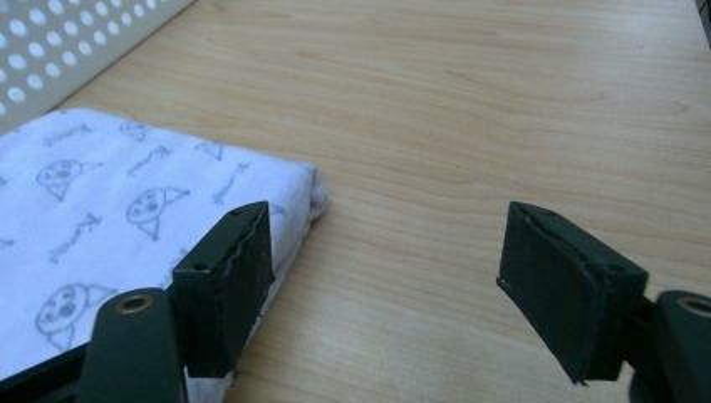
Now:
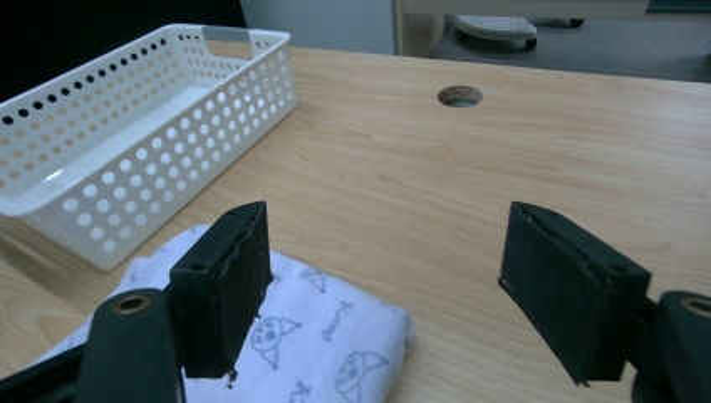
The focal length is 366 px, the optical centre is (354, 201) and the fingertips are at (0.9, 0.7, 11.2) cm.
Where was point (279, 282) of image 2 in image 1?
[167, 157]
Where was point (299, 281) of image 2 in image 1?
[192, 152]
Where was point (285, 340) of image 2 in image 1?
[169, 209]
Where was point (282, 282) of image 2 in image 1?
[171, 156]
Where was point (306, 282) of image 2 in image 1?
[200, 152]
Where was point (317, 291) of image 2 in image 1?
[212, 158]
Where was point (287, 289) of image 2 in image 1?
[176, 160]
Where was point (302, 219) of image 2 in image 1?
[207, 100]
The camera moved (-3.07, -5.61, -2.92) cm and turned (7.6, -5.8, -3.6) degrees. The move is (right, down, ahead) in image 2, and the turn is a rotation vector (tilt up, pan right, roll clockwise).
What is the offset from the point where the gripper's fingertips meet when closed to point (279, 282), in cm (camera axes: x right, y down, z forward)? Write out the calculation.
In image 1: (167, 157)
Lens distortion: small
Corrected for the turn = (167, 157) rotated by (-7.6, 5.8, 3.6) degrees = (214, 197)
Shift in y = 197 − 282 = -85 px
Pixels from centre = 197 − 201 = -4 px
Depth = (focal length × move down − pixels from centre × move ahead) ÷ shift = (366 × (-5.61) − (-4) × (-2.92)) ÷ (-85) = (-2053.26 − 11.68) ÷ (-85) = -2064.94 ÷ (-85) = 24.3 cm
Right of the camera = (x − centre x) × depth ÷ focal length = (279 − 354) × 24.3 ÷ 366 = -5.0 cm
Down from the camera = (y − centre y) × depth ÷ focal length = (282 − 201) × 24.3 ÷ 366 = 5.4 cm
Offset = (right, down, depth) − fingertips = (-5.0, 5.4, 24.3) − (0.9, 0.7, 11.2) = (-5.9, 4.7, 13.1) cm
Is that point where the fingertips would close? no
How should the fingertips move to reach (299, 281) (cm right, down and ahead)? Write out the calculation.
In image 1: (192, 152)
Lens distortion: small
Corrected for the turn = (192, 152) rotated by (-7.6, 5.8, 3.6) degrees = (238, 193)
Shift in y = 193 − 281 = -88 px
Pixels from centre = 193 − 201 = -8 px
Depth = (focal length × move down − pixels from centre × move ahead) ÷ shift = (366 × (-5.61) − (-8) × (-2.92)) ÷ (-88) = (-2053.26 − 23.36) ÷ (-88) = -2076.62 ÷ (-88) = 23.6 cm
Right of the camera = (x − centre x) × depth ÷ focal length = (299 − 354) × 23.6 ÷ 366 = -3.5 cm
Down from the camera = (y − centre y) × depth ÷ focal length = (281 − 201) × 23.6 ÷ 366 = 5.2 cm
Offset = (right, down, depth) − fingertips = (-3.5, 5.2, 23.6) − (0.9, 0.7, 11.2) = (-4.4, 4.5, 12.4) cm
Is that point where the fingertips would close? no
